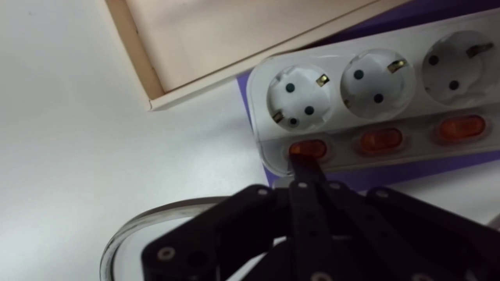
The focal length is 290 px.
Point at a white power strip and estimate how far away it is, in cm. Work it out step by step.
Pixel: (400, 85)
Edges: (371, 35), (389, 164)
Apparent span = sqrt((389 - 371)**2 + (164 - 35)**2) = 130 px
Actual span ~ 7.3 cm
Distance = focal length * actual span / apparent span = 290 * 7.3 / 130 = 16.3 cm
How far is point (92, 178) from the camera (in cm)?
24.0
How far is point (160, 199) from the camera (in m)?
0.234
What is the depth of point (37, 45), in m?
0.228
